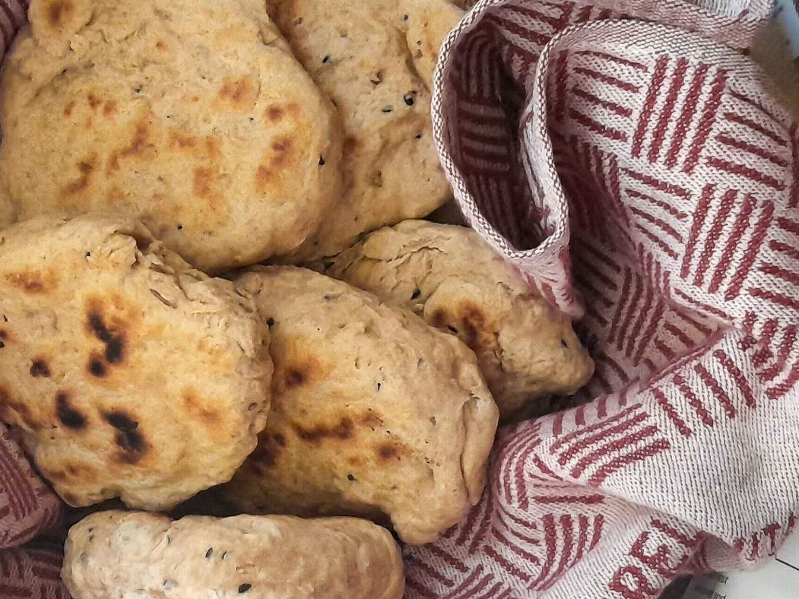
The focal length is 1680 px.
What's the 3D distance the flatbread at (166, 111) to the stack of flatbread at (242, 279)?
approx 4.4 cm
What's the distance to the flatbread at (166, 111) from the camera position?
The flatbread at (166, 111) sits about 40.5 cm away.
